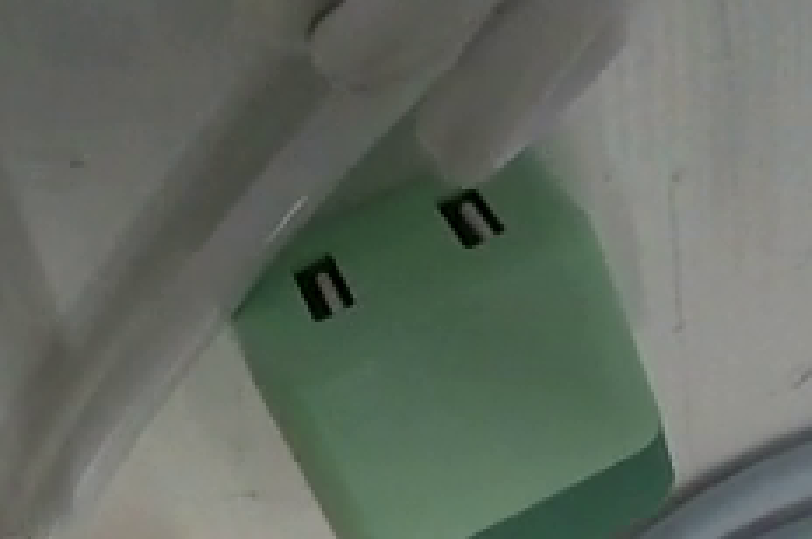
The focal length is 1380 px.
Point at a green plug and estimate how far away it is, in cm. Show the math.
Pixel: (439, 351)
Edges: (300, 458), (622, 305)
Apparent size = sqrt((622 - 300)**2 + (458 - 305)**2) = 357 px
Physical size ~ 4.0 cm
Depth = focal length * physical size / apparent size = 1380 * 4.0 / 357 = 15.5 cm
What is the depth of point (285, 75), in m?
0.150
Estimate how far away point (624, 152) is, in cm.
17.1
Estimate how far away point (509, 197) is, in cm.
15.5
